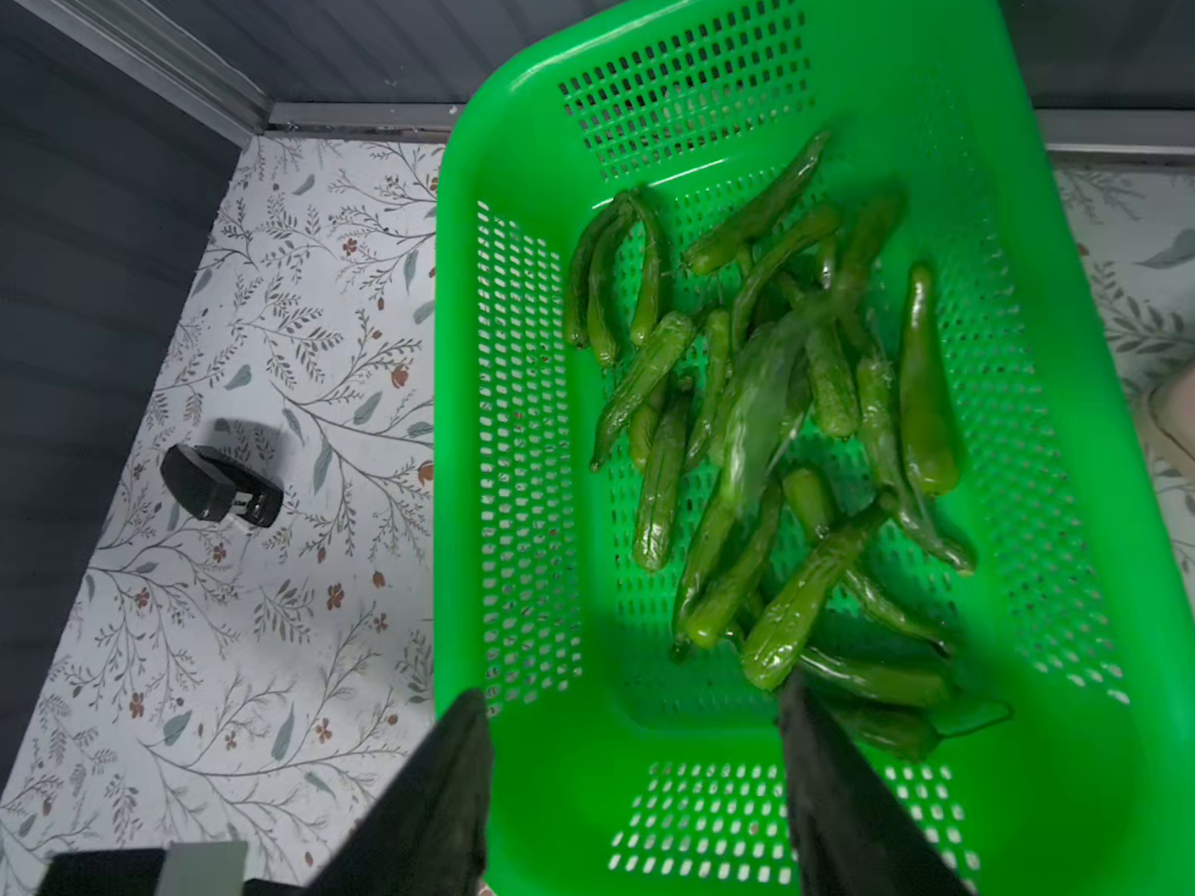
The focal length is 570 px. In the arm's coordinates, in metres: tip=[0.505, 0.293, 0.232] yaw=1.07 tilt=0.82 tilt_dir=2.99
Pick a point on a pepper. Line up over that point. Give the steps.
Pepper: at (756, 219)
Where the gripper would land: (785, 635)
Gap right in the image ≈ -0.003 m
Gap up in the image ≈ 0.202 m
Image right, in the arm's axes = (cos(yaw), sin(yaw)) = (cos(1.07), sin(1.07)) = (0.480, 0.877)
Image up, in the arm's axes = (-sin(yaw), cos(yaw)) = (-0.877, 0.480)
Move = gap right × image right + gap up × image up = -0.003 × (0.480, 0.877) + 0.202 × (-0.877, 0.480) = (-0.179, 0.094) m
Goal = tip + move = (0.505, 0.293) + (-0.179, 0.094) = (0.326, 0.387) m
Length of the move = √((-0.179)² + 0.094²) = 0.202 m
Already lined up (within 0.02 m)? 0.202 ≥ 0.02, so no
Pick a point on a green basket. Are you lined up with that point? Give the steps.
Green basket: at (840, 28)
Where the gripper would land: (785, 635)
Gap right in the image ≈ 0.050 m
Gap up in the image ≈ 0.263 m
Image right, in the arm's axes = (cos(yaw), sin(yaw)) = (cos(1.07), sin(1.07)) = (0.480, 0.877)
Image up, in the arm's axes = (-sin(yaw), cos(yaw)) = (-0.877, 0.480)
Move = gap right × image right + gap up × image up = 0.050 × (0.480, 0.877) + 0.263 × (-0.877, 0.480) = (-0.207, 0.170) m
Goal = tip + move = (0.505, 0.293) + (-0.207, 0.170) = (0.298, 0.463) m
Length of the move = √((-0.207)² + 0.170²) = 0.268 m
Lined up (within 0.02 m)? 0.268 ≥ 0.02, so no
